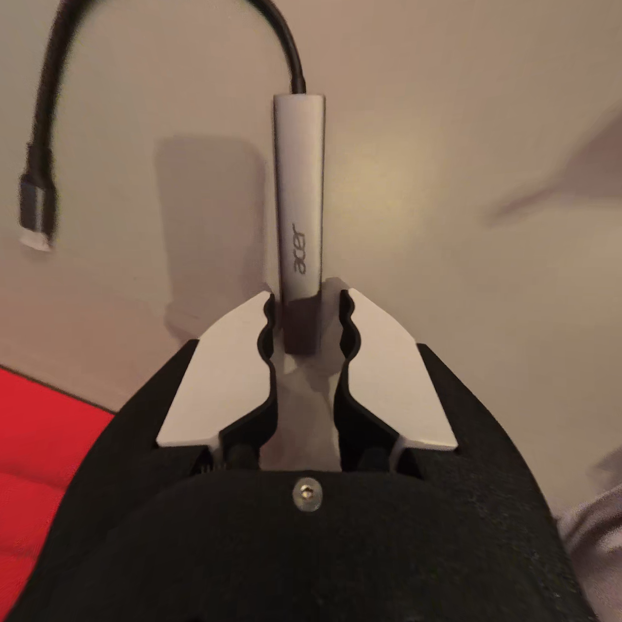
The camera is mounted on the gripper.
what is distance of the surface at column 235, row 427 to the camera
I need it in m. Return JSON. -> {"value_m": 0.065}
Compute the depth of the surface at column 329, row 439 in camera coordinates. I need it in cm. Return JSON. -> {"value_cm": 19.4}
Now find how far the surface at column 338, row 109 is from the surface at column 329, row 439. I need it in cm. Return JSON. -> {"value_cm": 20.0}
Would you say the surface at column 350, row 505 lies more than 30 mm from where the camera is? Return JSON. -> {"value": true}
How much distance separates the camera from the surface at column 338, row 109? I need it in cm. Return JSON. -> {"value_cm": 11.2}
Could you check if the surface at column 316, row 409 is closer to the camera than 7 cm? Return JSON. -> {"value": false}
